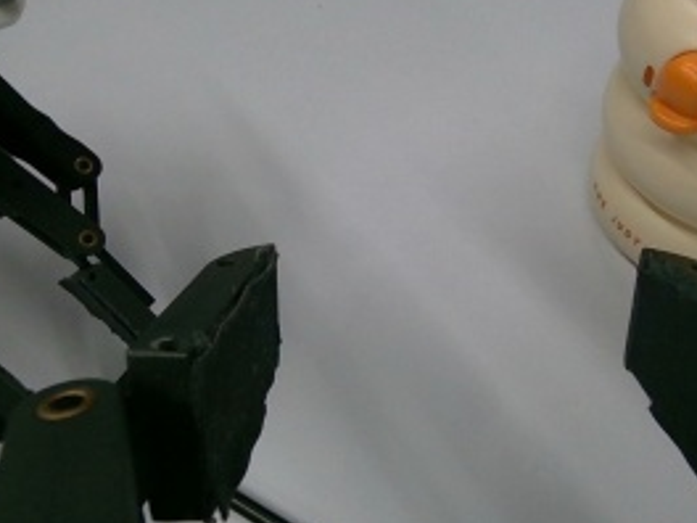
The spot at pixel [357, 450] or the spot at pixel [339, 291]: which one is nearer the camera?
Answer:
spot at pixel [357, 450]
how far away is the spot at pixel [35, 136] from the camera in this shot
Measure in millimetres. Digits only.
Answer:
174
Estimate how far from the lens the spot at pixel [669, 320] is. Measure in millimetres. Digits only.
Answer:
83
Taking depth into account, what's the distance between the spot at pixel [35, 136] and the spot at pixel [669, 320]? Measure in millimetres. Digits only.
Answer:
173
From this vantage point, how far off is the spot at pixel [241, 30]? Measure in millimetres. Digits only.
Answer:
358
